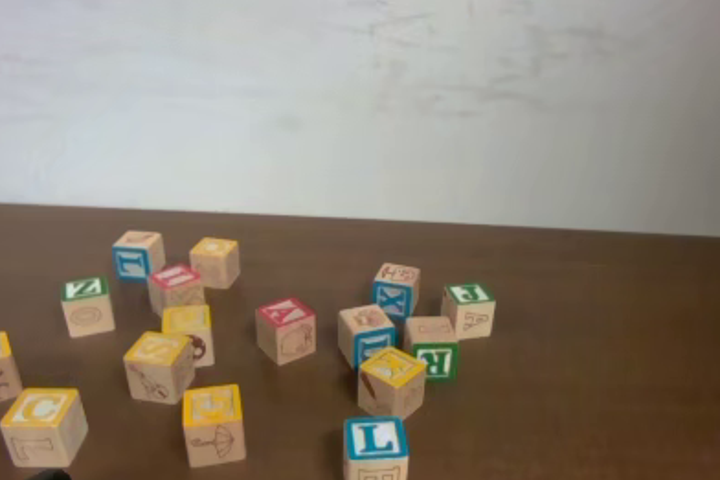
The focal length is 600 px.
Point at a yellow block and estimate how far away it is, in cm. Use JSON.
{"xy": [212, 407], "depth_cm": 32.4}
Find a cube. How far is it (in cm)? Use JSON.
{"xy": [373, 434], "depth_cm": 31.0}
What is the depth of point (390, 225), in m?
0.630
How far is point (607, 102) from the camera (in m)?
0.574
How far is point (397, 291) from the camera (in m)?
0.456
